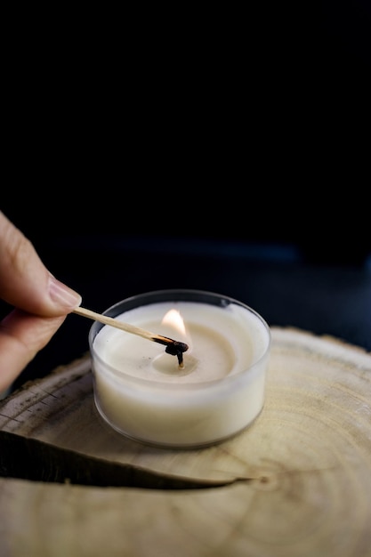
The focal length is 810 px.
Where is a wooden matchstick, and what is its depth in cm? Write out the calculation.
Position in the image: (139, 331)
Endpoints: (75, 308), (184, 351)
Size in pixels = sqrt((184 - 75)**2 + (351 - 308)**2) = 117 px
True size ~ 2.5 cm
Depth = focal length * true size / size in pixels = 810 * 2.5 / 117 = 17.3 cm
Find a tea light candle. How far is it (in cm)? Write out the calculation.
Position in the image: (189, 388)
Endpoints: (94, 381), (267, 356)
Size in pixels = sqrt((267 - 94)**2 + (381 - 356)**2) = 175 px
True size ~ 3.8 cm
Depth = focal length * true size / size in pixels = 810 * 3.8 / 175 = 17.6 cm
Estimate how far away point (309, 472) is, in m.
0.163
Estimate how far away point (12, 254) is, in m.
0.167
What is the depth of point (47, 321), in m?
0.181
